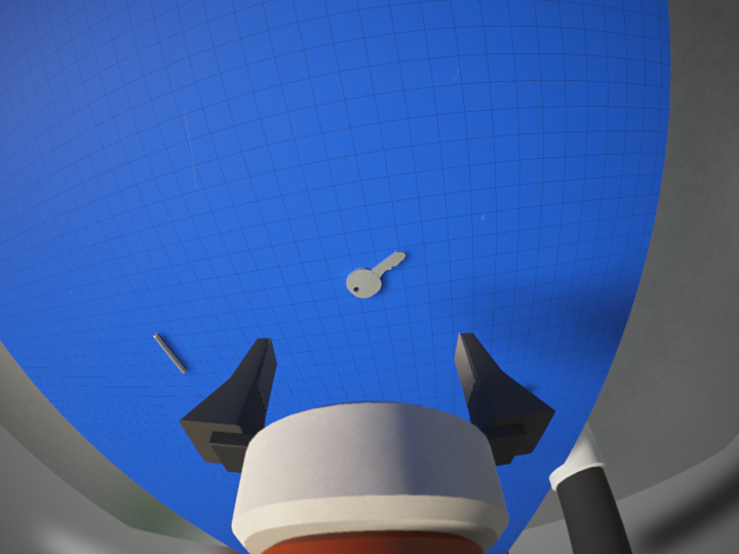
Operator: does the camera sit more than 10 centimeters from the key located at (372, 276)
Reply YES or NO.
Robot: YES
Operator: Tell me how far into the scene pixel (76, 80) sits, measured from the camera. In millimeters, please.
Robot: It's about 155 millimeters away.
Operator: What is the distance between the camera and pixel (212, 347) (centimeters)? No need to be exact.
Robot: I'd say 28 centimeters.
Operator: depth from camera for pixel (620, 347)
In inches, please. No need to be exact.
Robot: Roughly 62 inches from the viewpoint.
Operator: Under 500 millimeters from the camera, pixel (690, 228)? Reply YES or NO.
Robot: NO
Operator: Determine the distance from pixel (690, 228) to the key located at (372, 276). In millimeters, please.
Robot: They're about 1723 millimeters apart.
